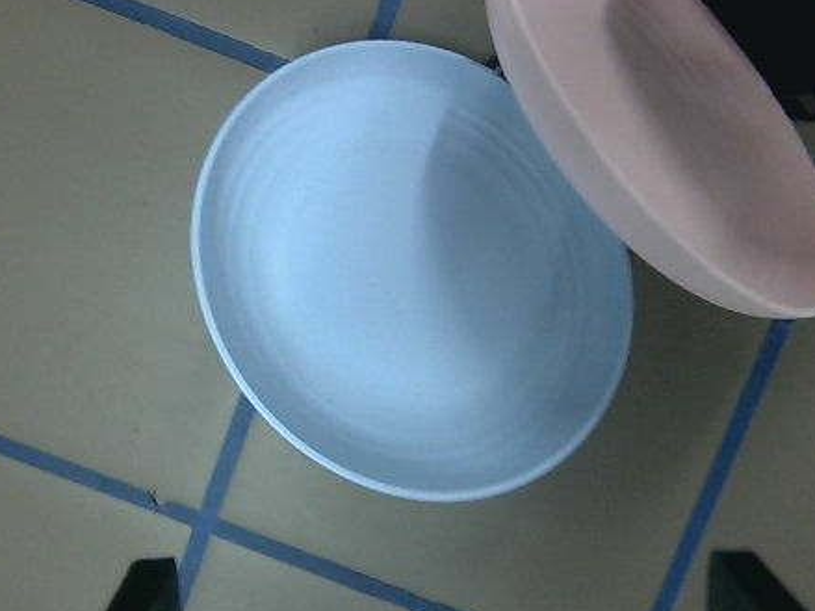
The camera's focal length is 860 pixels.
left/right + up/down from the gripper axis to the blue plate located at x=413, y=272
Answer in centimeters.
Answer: right: 0.6 cm and up: 2.6 cm
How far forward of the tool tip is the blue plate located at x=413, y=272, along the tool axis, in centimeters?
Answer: 25.5 cm
